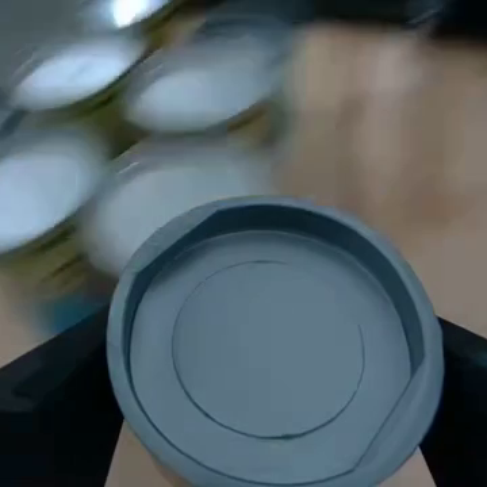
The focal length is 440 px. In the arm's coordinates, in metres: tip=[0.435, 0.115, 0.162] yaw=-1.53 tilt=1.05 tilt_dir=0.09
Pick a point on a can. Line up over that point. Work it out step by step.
Can: at (12, 203)
Where the gripper would land: (270, 324)
Error right in the image ≈ -0.097 m
Error up in the image ≈ 0.067 m
Image right, in the arm's axes = (cos(yaw), sin(yaw)) = (cos(-1.53), sin(-1.53)) = (0.041, -0.999)
Image up, in the arm's axes = (-sin(yaw), cos(yaw)) = (0.999, 0.041)
Move = error right * image right + error up * image up = -0.097 * (0.041, -0.999) + 0.067 * (0.999, 0.041) = (0.063, 0.100) m
New position = tip + move = (0.435, 0.115) + (0.063, 0.100) = (0.498, 0.215) m
Length of the move = sqrt(0.063^2 + 0.100^2) = 0.118 m
Lined up already (within 0.02 m)? 0.118 >= 0.02, so no
